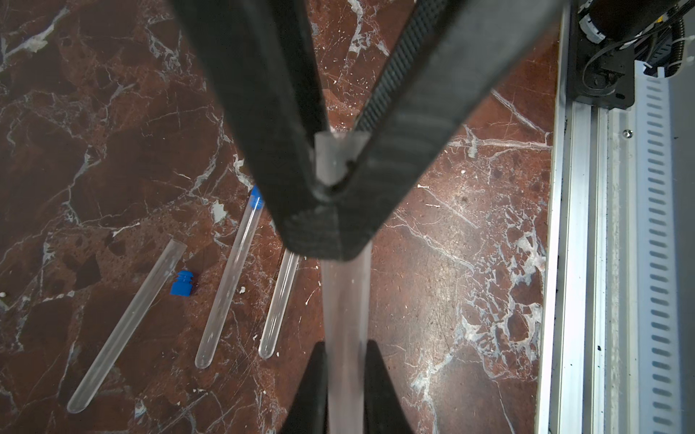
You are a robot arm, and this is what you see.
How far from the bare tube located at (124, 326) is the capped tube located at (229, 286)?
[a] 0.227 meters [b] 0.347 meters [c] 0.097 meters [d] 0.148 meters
c

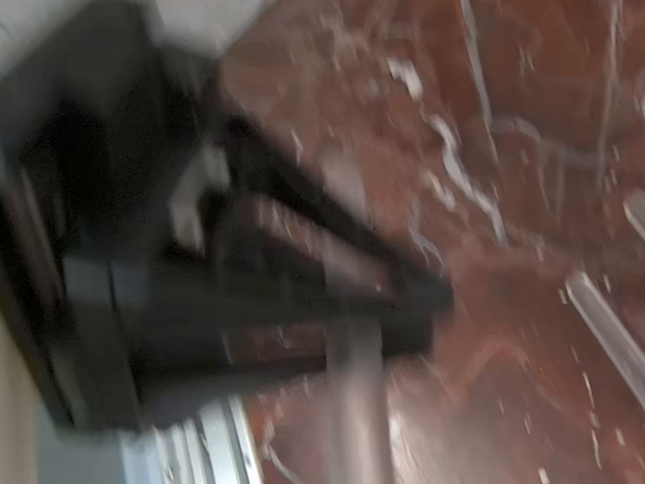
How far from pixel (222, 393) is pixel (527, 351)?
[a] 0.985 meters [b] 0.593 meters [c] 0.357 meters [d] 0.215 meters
d

